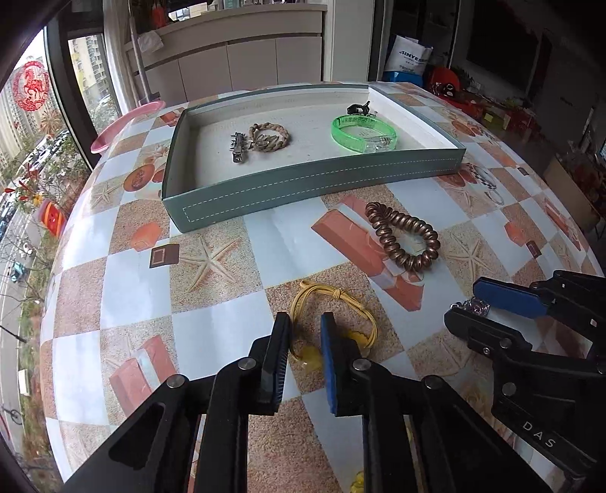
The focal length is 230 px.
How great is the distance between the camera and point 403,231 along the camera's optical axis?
0.17m

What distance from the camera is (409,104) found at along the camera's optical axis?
0.34 metres

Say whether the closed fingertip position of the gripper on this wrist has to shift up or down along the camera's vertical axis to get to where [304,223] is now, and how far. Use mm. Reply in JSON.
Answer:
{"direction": "up", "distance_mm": 61}

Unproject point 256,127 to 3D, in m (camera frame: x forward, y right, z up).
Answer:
(0.238, -0.057, 0.153)

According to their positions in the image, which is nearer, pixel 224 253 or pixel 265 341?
pixel 265 341

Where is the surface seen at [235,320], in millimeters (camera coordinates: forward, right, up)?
(128, -41, -35)

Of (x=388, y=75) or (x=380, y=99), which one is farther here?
(x=388, y=75)

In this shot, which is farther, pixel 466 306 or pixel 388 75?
pixel 388 75

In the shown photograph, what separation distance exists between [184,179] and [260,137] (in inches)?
3.68

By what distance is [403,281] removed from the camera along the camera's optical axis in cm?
14.3

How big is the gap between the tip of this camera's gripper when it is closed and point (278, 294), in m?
0.02

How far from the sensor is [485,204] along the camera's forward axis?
190 mm

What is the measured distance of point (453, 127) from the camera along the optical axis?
0.979ft

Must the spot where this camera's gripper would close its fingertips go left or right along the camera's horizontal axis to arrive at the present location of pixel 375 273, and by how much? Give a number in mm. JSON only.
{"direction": "right", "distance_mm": 46}

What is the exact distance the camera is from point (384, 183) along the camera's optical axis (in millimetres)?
196

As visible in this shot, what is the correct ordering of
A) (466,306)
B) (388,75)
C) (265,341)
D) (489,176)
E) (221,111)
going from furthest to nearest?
(388,75) → (221,111) → (489,176) → (466,306) → (265,341)

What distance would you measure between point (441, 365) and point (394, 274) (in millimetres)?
66

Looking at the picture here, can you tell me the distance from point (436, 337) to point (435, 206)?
4.72 inches

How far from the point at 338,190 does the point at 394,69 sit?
5.543ft

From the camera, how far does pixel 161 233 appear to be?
16.2 cm

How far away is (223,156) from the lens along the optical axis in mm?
217

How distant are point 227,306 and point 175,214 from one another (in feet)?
0.25

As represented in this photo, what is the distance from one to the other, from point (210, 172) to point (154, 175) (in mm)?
75

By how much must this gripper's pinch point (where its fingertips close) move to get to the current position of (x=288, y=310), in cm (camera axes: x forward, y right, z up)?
(0.2, -1.0, 0.6)

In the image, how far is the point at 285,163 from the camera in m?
0.20

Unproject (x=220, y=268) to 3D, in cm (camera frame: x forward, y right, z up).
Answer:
(14.8, -5.6, -0.6)

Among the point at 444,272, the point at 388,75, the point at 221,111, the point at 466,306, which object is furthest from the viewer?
the point at 388,75
